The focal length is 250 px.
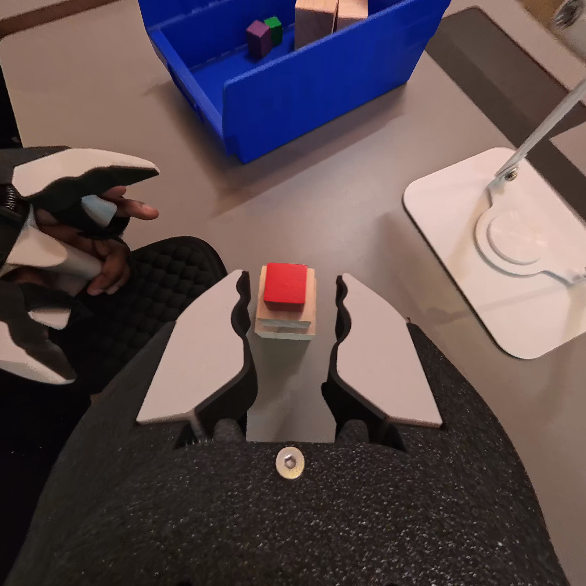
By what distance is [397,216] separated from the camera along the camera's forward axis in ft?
0.947

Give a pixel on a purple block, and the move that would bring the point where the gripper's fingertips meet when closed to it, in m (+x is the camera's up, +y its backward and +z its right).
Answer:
[258,38], offset (0.333, -0.187, -0.046)

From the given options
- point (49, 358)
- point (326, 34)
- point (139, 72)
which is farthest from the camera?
point (139, 72)

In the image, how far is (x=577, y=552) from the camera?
202mm

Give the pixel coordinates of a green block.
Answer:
(275, 30)

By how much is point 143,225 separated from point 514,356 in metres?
0.419

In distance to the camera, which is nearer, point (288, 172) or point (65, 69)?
point (288, 172)

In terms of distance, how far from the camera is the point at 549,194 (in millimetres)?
290

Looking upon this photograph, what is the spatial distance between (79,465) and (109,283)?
21.1cm

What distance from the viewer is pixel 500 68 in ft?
1.152

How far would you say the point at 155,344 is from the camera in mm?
82

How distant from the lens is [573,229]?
0.912 ft

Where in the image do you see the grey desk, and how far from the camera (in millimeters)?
(95, 95), 340 millimeters

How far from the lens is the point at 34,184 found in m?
0.150

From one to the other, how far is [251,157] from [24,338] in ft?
0.891

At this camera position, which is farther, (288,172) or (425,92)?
(425,92)

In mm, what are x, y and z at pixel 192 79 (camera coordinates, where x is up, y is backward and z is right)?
(241, -278, -114)

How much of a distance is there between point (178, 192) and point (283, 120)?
0.149m

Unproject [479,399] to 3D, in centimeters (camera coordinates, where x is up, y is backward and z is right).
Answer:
(-2.8, -6.6, 5.0)

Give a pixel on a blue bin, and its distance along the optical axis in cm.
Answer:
[317, 104], 28.6 cm

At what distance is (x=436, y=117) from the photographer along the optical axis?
0.328m
